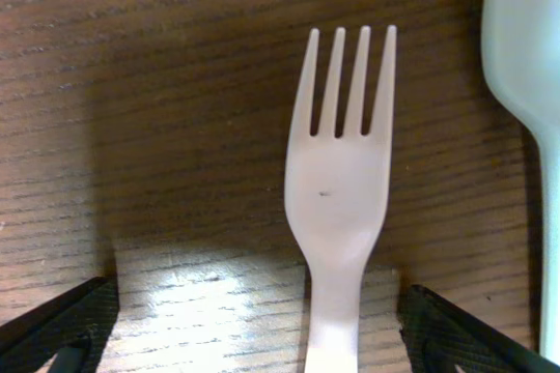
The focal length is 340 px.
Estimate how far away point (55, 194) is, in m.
0.09
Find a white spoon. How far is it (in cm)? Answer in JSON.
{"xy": [536, 30], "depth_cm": 7.5}
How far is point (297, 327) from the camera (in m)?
0.10
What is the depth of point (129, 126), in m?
0.08
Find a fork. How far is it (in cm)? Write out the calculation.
Position in the image: (338, 166)
Edges: (285, 195), (387, 201)
Size in the image = sqrt((387 - 285)^2 + (201 - 195)^2) = 102 px
Real size: about 2.7 cm
Distance from the camera = focal length * real size / size in the image = 340 * 2.7 / 102 = 9.0 cm
